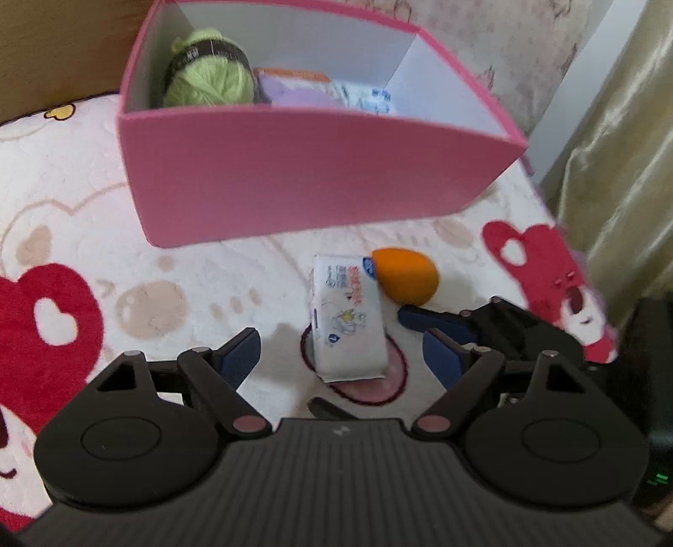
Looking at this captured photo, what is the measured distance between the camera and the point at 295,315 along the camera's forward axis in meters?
0.203

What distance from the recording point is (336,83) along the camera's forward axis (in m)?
0.311

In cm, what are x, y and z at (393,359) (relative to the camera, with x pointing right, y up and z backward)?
(3.6, -6.6, -21.1)

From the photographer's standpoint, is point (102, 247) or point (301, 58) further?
point (301, 58)

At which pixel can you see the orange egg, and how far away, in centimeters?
(406, 276), 21.8 centimeters

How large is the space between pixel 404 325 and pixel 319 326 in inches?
2.72

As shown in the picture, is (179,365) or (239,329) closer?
(179,365)

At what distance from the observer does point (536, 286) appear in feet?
0.987

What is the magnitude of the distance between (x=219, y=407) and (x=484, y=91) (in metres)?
0.317

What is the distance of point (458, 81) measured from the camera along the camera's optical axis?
26.7 cm

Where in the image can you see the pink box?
(311,177)

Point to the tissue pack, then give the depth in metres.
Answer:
[346, 319], 0.193 metres

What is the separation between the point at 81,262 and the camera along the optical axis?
157 millimetres

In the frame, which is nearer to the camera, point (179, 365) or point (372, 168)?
point (179, 365)

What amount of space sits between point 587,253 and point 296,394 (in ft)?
2.621

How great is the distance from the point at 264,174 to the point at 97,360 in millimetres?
151

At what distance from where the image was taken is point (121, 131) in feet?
0.313

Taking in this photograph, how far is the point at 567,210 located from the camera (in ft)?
1.842

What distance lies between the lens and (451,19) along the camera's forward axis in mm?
294

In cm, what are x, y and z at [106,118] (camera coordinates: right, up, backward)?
(-21.8, 13.5, -20.4)
